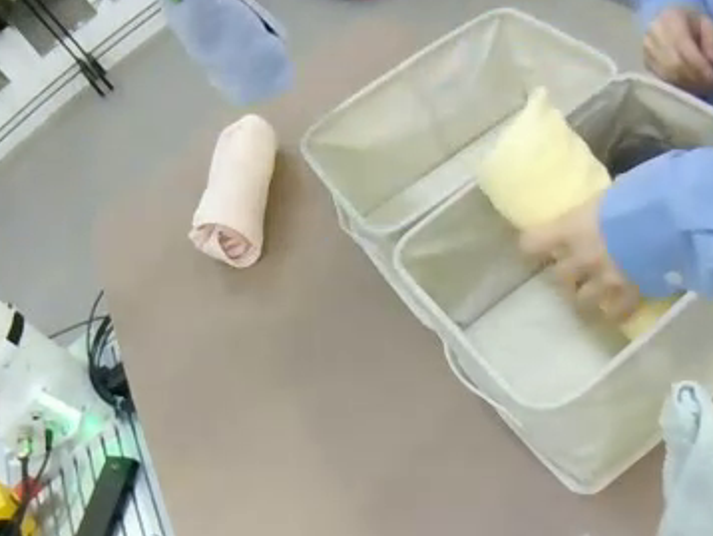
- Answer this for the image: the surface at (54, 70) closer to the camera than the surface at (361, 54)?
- no
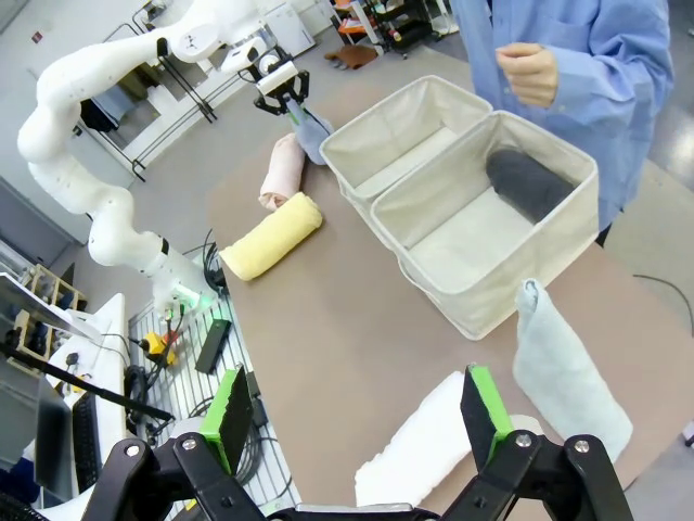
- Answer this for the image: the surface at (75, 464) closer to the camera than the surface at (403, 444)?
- no
